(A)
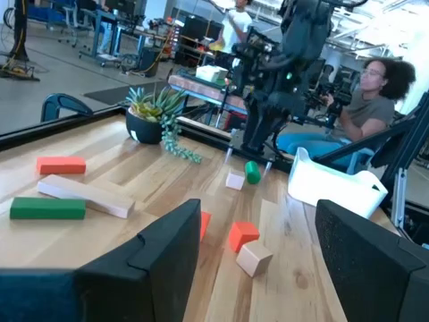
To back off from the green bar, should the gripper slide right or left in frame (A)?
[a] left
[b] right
b
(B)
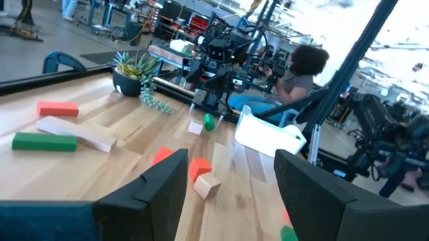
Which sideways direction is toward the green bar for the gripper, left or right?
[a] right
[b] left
b
